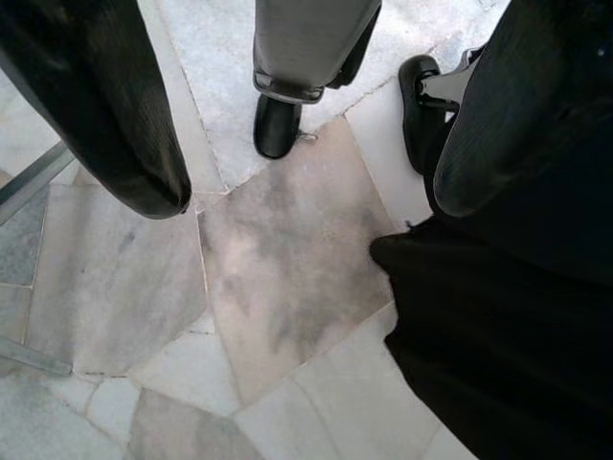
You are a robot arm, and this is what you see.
| the spot at pixel 324,380 to the spot at pixel 134,27 depth separation | 60 cm. |
